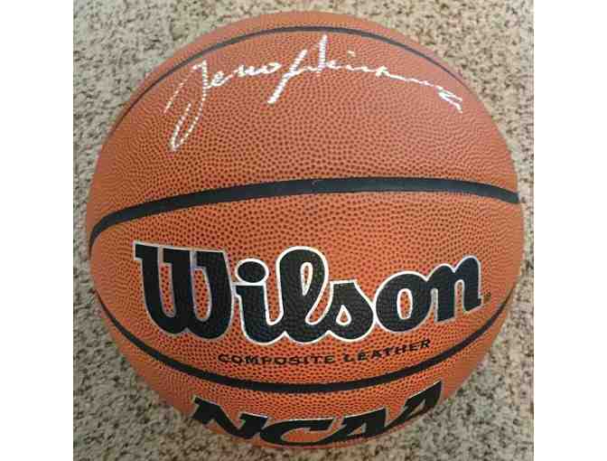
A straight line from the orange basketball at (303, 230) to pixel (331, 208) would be 18 mm long.
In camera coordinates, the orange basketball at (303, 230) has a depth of 385 mm.
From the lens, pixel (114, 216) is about 430 mm away.
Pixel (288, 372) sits 398 mm from the camera.
